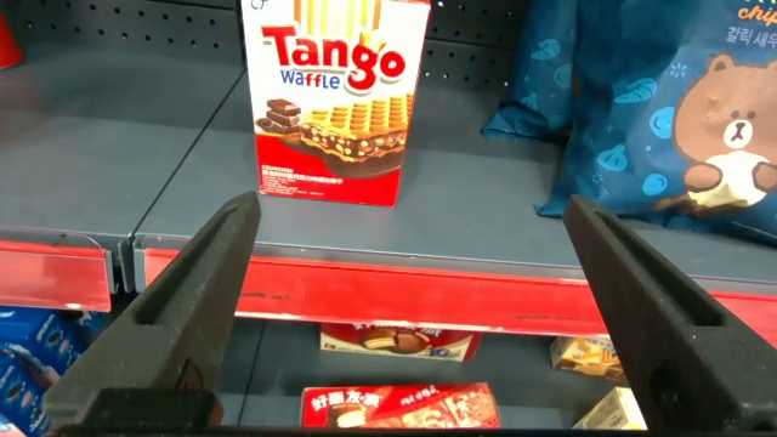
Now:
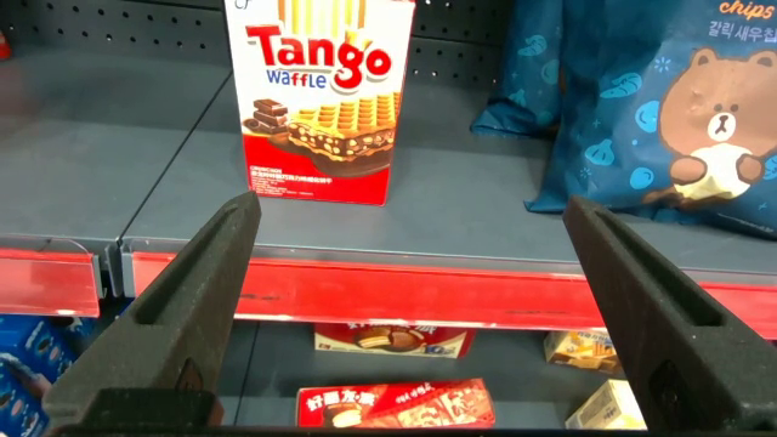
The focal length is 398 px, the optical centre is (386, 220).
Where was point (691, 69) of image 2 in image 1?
[708, 75]
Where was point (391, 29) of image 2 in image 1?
[406, 31]
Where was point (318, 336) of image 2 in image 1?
[324, 336]
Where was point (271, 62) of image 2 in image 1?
[285, 62]
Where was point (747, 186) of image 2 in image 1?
[763, 194]
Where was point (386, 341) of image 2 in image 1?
[391, 343]
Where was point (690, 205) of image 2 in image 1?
[703, 213]
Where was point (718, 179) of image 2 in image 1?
[733, 186]
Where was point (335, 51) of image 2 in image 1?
[349, 52]
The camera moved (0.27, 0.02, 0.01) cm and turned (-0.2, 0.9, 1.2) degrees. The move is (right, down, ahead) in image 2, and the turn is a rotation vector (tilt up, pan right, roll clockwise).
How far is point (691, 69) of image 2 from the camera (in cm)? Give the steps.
In image 1: (708, 75)
Lens distortion: small
Corrected for the turn = (708, 75) rotated by (0.2, -0.9, -1.2) degrees = (695, 69)
Shift in x = 695 − 691 = 4 px, too small to triangulate
Depth by eye ≈ 26.8 cm
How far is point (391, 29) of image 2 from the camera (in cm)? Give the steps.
In image 1: (406, 31)
Lens distortion: small
Corrected for the turn = (406, 31) rotated by (0.2, -0.9, -1.2) degrees = (396, 29)
Shift in x = 396 − 391 = 5 px, too small to triangulate
Depth by eye ≈ 23.2 cm
